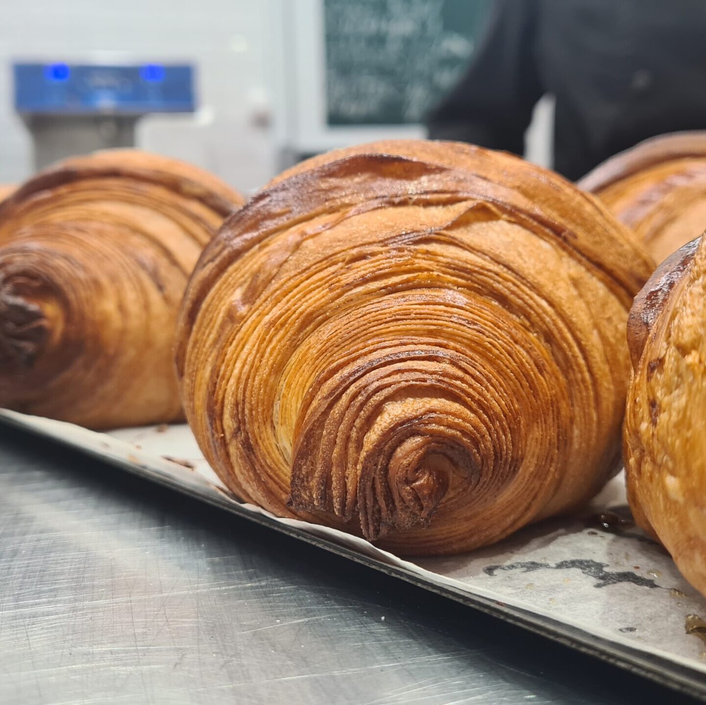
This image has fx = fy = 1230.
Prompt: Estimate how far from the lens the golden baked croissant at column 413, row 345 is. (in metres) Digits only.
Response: 0.225

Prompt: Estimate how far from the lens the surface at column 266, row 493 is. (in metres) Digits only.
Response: 0.237

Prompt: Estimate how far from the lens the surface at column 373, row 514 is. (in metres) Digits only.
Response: 0.224

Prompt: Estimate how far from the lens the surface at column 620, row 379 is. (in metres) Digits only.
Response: 0.239

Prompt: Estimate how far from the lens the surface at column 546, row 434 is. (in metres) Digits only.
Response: 0.232

